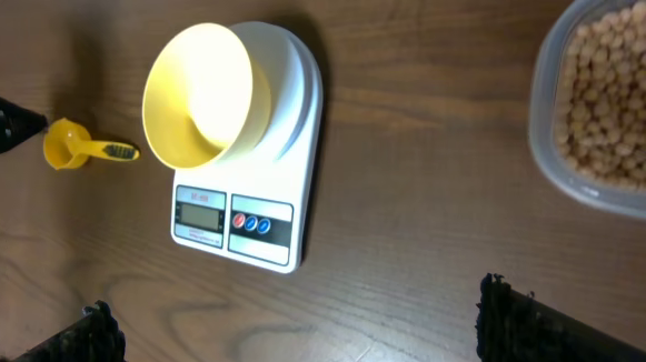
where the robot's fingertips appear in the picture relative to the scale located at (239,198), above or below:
below
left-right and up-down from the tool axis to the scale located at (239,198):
4.5 centimeters left, 6.8 centimeters down
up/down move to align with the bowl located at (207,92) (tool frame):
2.2 centimeters up
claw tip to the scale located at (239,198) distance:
24.7 centimeters
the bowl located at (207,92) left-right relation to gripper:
left
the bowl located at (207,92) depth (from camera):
33.3 centimeters
